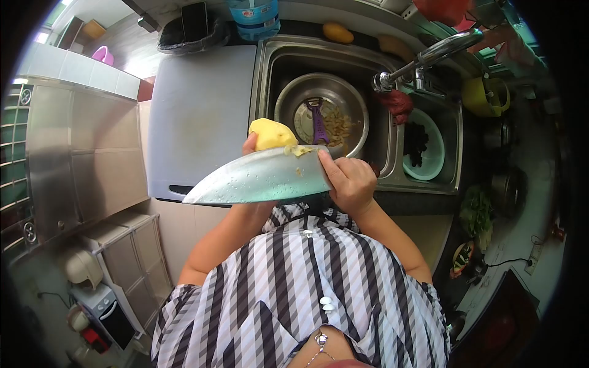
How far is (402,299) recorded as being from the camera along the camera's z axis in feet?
0.526

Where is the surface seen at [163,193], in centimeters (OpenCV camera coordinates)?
(-35.7, 2.2, 47.6)

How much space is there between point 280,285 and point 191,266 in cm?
21.4

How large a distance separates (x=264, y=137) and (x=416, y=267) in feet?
1.197

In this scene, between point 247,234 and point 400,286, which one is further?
point 247,234

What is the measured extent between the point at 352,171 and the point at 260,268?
19.6 centimetres

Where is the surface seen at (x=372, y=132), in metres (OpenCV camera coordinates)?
(0.340, -0.203, 0.646)

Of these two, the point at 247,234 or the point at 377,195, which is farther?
the point at 377,195

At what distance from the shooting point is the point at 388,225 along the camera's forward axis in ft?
1.035

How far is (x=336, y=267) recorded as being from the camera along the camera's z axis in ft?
0.658

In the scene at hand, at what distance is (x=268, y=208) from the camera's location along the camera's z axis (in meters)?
0.310

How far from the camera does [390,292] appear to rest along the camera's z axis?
16.9 cm

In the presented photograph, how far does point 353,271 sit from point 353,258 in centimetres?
1.8

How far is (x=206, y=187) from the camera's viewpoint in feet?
0.667

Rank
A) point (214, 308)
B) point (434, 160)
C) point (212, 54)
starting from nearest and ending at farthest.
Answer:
point (214, 308), point (212, 54), point (434, 160)

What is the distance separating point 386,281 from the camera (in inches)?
7.06

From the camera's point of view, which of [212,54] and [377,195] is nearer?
[212,54]

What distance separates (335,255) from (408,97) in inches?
21.44

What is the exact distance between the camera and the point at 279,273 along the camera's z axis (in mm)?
189

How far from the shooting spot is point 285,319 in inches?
5.83

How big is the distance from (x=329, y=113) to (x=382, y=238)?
534 millimetres

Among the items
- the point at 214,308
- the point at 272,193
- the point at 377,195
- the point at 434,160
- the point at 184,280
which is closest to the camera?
the point at 214,308

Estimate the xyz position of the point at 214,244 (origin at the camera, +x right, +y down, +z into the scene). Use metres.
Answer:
(-0.118, 0.100, 0.298)
